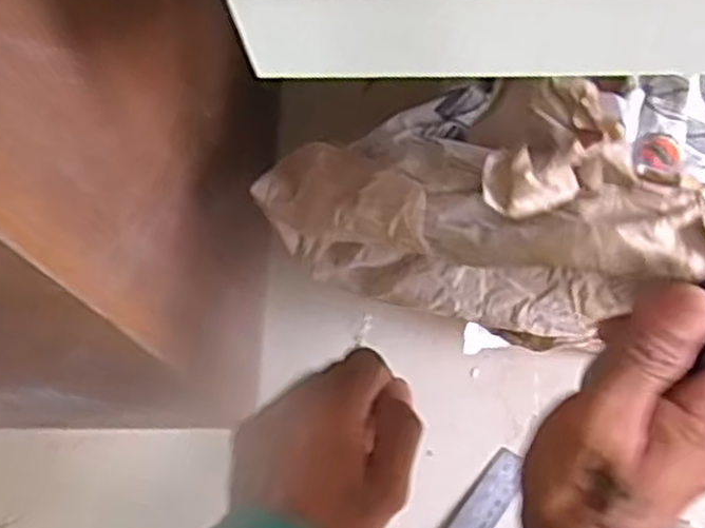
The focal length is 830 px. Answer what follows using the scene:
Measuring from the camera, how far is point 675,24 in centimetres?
27.2

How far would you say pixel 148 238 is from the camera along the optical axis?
436 mm

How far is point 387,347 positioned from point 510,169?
33.9cm

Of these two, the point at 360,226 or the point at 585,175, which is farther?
the point at 360,226

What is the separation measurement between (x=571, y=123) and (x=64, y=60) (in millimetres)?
220

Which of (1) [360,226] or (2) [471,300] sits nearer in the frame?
(1) [360,226]

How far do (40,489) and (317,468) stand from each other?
1.064ft

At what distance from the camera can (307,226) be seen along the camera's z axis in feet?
1.470

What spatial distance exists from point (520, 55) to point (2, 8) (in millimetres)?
184

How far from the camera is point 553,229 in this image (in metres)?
0.362

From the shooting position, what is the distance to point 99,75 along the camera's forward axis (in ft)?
1.241

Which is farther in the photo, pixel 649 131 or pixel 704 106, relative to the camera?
pixel 704 106

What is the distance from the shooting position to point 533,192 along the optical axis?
1.165 feet

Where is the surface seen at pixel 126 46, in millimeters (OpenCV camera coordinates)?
(-107, -103, 403)

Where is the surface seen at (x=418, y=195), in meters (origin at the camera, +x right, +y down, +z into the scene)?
(0.032, -0.033, 0.404)

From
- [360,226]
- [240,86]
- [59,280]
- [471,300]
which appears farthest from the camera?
[240,86]

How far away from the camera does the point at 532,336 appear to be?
0.486m

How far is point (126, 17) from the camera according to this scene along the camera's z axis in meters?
0.400

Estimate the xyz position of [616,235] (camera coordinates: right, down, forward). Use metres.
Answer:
(0.114, -0.012, 0.351)

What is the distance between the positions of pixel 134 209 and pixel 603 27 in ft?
0.799

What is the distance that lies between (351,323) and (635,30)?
1.420ft

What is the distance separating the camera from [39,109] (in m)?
0.327

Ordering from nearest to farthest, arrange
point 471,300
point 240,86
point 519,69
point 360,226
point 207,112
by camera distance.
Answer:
point 519,69
point 360,226
point 471,300
point 207,112
point 240,86
